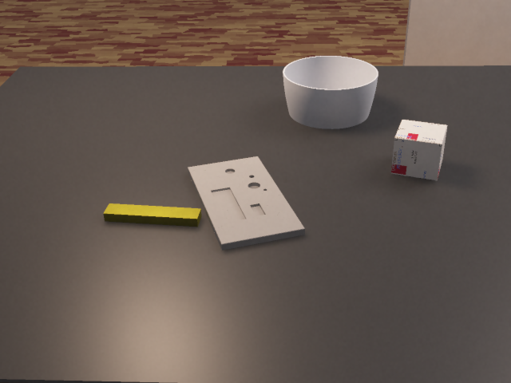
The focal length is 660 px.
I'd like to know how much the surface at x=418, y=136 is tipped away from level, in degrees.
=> Approx. 0 deg
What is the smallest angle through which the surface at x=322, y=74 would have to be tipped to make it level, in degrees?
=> Approx. 82 deg
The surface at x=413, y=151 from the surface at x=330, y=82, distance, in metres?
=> Approx. 0.309 metres
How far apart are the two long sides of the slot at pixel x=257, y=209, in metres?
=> Approx. 0.013 metres
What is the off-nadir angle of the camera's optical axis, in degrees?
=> Approx. 59 deg
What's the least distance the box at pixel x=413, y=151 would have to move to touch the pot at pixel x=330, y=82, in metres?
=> Approx. 0.105 metres
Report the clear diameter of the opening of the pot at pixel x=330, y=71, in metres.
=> Approx. 0.151 metres
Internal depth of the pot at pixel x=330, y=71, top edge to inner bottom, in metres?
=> Approx. 0.069 metres
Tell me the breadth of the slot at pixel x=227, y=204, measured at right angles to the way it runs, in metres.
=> Approx. 0.027 metres
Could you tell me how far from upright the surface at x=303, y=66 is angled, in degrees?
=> Approx. 5 deg
